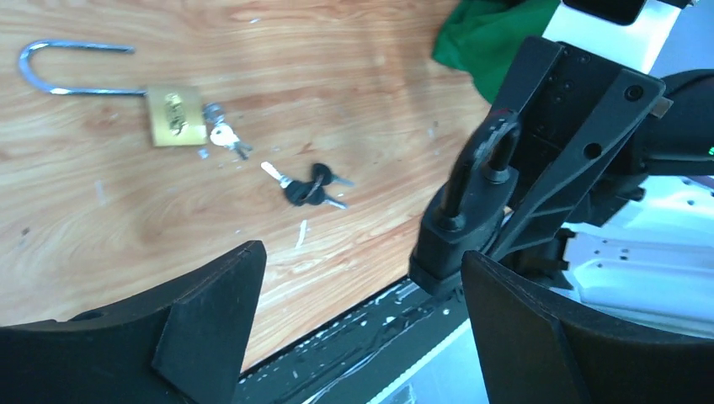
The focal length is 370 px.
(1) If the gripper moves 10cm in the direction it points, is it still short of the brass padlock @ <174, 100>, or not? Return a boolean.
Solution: true
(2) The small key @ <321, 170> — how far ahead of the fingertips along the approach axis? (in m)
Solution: roughly 0.226m
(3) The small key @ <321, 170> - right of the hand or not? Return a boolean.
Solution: false
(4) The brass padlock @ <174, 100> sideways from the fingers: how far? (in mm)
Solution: left by 177mm
